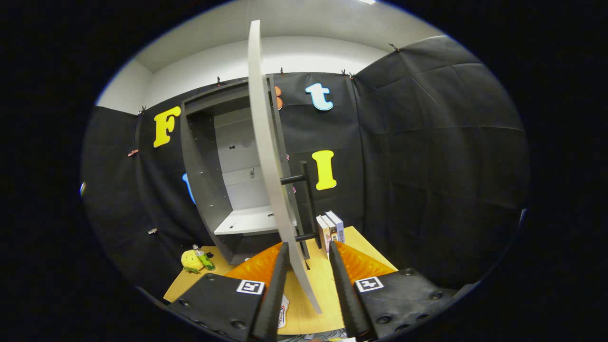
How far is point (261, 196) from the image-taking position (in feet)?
2.52

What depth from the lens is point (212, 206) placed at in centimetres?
52.9

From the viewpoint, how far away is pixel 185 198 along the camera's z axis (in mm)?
763

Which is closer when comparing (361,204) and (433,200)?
(433,200)

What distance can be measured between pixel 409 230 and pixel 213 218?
1005mm

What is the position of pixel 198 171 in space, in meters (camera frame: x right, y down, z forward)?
(-0.393, -0.023, 0.466)

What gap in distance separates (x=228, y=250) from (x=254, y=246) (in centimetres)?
16.3

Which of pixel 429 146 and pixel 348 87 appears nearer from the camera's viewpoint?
pixel 429 146

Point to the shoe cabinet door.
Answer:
(266, 156)

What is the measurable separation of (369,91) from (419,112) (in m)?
0.38

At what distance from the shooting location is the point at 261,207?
2.488ft

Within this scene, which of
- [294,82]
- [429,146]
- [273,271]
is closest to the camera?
[273,271]

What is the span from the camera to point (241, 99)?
1.404ft

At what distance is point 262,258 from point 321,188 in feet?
2.82

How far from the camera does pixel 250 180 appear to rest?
74.6 cm

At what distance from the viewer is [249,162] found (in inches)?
28.48

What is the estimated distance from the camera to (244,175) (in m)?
0.74

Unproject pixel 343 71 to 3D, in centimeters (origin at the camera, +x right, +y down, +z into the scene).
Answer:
(26.6, -89.3, 86.2)
